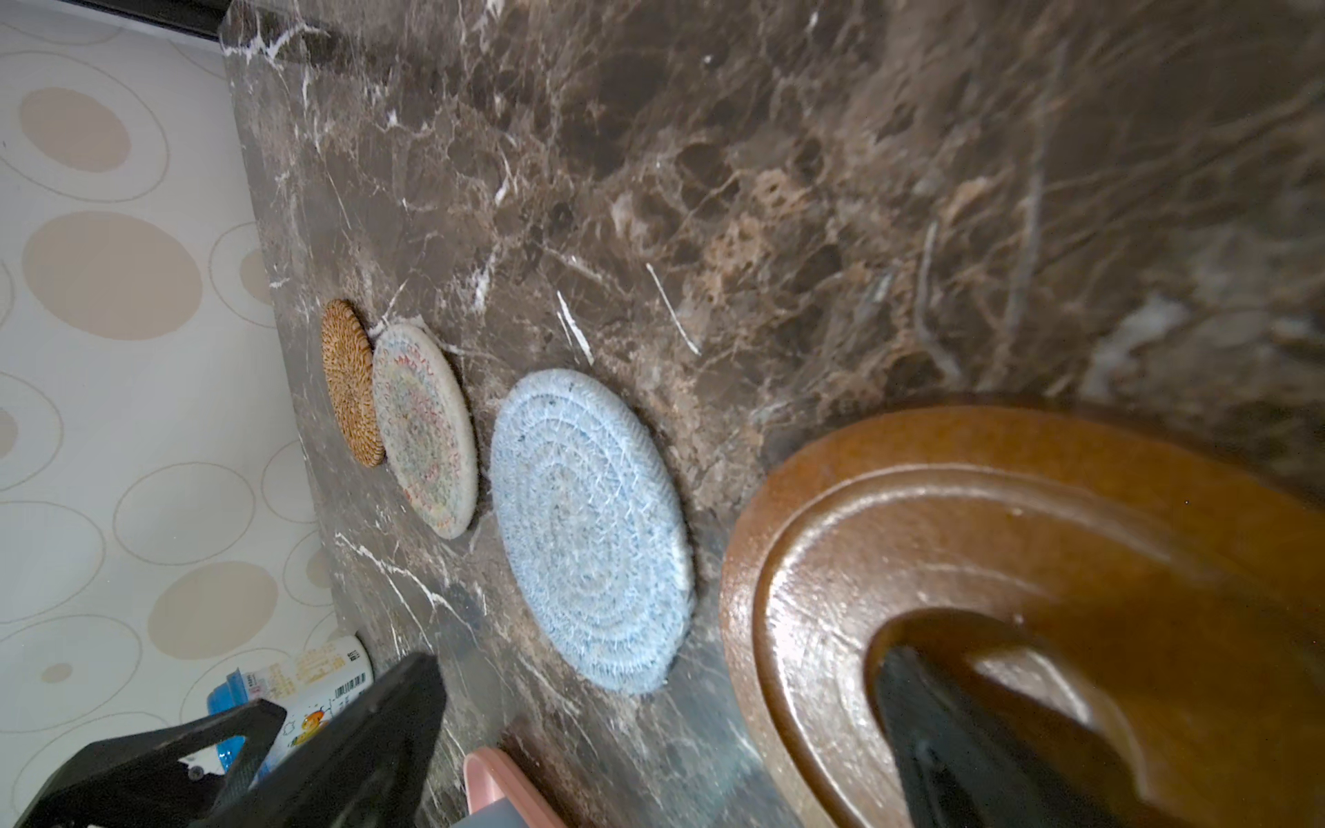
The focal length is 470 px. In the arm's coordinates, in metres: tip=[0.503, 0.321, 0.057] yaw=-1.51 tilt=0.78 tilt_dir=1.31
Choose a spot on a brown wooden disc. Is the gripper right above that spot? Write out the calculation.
Brown wooden disc: pixel (1005, 516)
Spot straight below the gripper: (734, 609)
Offset right in the picture ≈ 0.048 m
Offset up in the picture ≈ 0.038 m
Picture right, in the arm's axes = (cos(yaw), sin(yaw)) = (cos(-1.51), sin(-1.51)) = (0.061, -0.998)
Picture up, in the arm's axes = (-sin(yaw), cos(yaw)) = (0.998, 0.061)
Move = offset right × picture right + offset up × picture up = 0.048 × (0.061, -0.998) + 0.038 × (0.998, 0.061) = (0.041, -0.046) m
Target = tip + move = (0.503, 0.321) + (0.041, -0.046) = (0.544, 0.275) m
Distance to move = √(0.041² + (-0.046)²) = 0.062 m
Lined up (within 0.02 m)? 0.062 ≥ 0.02, so no
